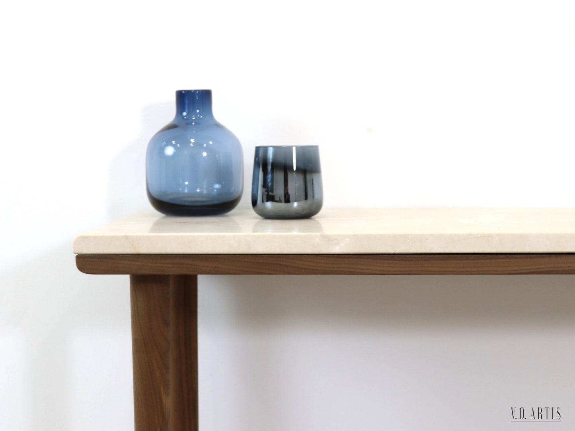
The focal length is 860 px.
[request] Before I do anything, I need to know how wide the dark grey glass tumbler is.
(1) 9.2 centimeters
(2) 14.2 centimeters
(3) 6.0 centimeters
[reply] (1) 9.2 centimeters
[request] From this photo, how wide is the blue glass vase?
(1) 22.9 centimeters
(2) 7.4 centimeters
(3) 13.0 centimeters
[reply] (3) 13.0 centimeters
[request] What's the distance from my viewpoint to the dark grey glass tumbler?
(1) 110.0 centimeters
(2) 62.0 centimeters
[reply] (1) 110.0 centimeters
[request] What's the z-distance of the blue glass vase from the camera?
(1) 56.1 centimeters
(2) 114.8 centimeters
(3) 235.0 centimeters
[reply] (2) 114.8 centimeters
